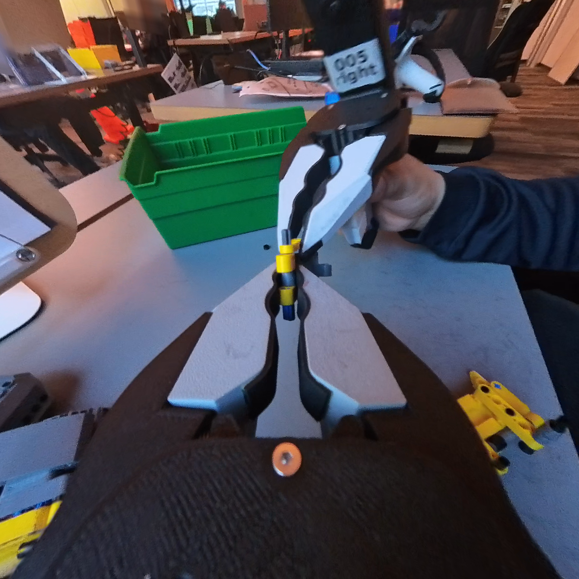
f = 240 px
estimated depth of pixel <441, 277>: 275 mm
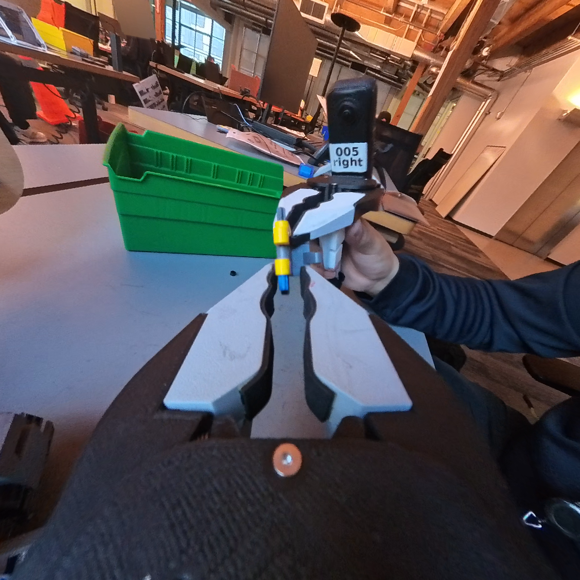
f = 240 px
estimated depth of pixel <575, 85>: 3819 mm
